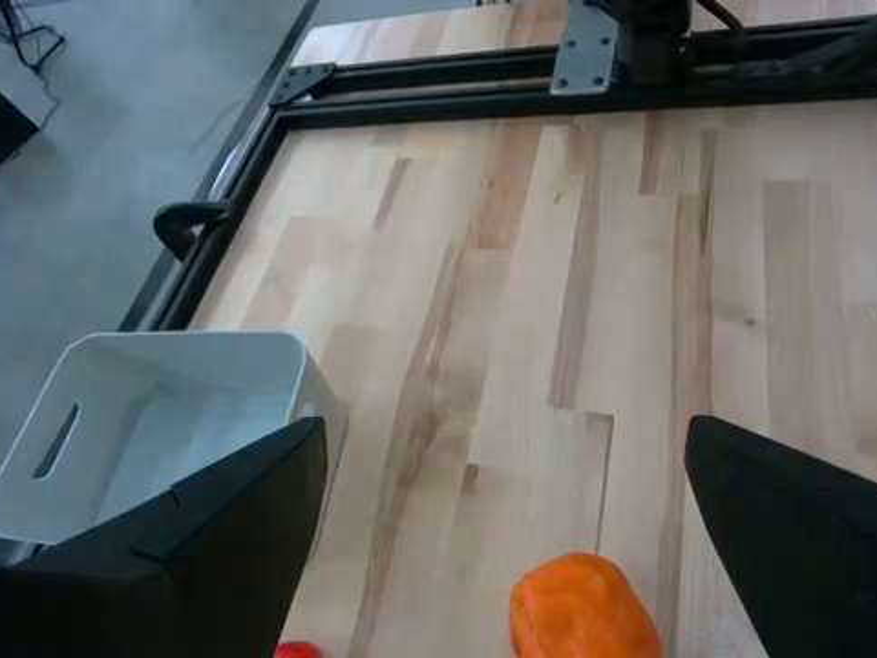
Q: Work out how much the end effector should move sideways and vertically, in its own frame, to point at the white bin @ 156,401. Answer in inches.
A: Move 9.8 inches left and 6.0 inches down.
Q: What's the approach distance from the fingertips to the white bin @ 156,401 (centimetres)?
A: Roughly 32.1 centimetres.
